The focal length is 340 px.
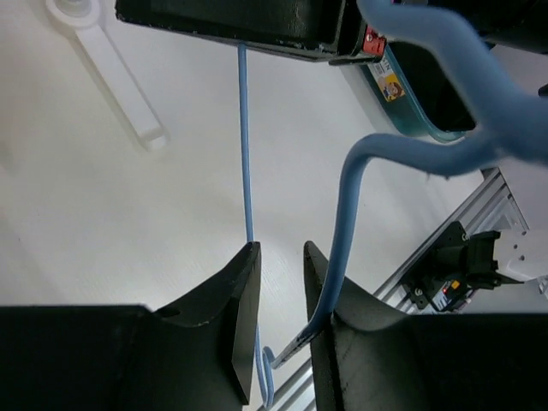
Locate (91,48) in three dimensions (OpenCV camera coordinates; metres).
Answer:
(-0.218, -0.184, 0.386)

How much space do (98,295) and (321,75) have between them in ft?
1.527

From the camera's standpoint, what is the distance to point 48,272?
1.168 feet

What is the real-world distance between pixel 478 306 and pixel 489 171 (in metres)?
0.306

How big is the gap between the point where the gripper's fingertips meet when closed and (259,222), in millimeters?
329

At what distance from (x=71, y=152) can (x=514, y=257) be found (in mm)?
591

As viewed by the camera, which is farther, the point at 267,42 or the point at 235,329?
the point at 267,42

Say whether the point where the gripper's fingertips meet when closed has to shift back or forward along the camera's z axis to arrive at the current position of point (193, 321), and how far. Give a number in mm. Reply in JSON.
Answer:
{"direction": "back", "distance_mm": 85}

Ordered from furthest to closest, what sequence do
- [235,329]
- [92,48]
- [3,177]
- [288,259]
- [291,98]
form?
[291,98]
[288,259]
[92,48]
[3,177]
[235,329]

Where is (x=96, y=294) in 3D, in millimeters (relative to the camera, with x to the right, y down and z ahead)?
(-205, 100, 374)

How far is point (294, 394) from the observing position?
0.465m

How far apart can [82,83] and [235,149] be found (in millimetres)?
202

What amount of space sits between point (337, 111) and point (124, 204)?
0.369 metres

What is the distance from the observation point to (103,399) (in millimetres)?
31

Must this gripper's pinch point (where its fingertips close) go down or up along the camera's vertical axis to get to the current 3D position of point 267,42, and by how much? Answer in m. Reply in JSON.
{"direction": "up", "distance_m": 0.079}

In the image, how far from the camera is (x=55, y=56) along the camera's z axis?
38.6 centimetres

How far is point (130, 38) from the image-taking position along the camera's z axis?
0.428 meters

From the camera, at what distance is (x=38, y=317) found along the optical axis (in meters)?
0.034

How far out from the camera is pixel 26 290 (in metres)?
0.345

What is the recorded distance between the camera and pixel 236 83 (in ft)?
1.606

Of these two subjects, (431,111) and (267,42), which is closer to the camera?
(267,42)

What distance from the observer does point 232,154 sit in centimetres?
47.2

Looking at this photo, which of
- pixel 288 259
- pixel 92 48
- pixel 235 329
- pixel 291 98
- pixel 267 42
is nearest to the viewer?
pixel 235 329

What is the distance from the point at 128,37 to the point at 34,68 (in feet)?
0.377

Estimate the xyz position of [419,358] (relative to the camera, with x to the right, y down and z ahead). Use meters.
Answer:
(0.014, 0.015, 0.032)

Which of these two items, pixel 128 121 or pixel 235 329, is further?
pixel 128 121

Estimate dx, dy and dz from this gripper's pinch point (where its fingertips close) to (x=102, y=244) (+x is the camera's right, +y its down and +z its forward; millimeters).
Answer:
(-204, 25, 234)
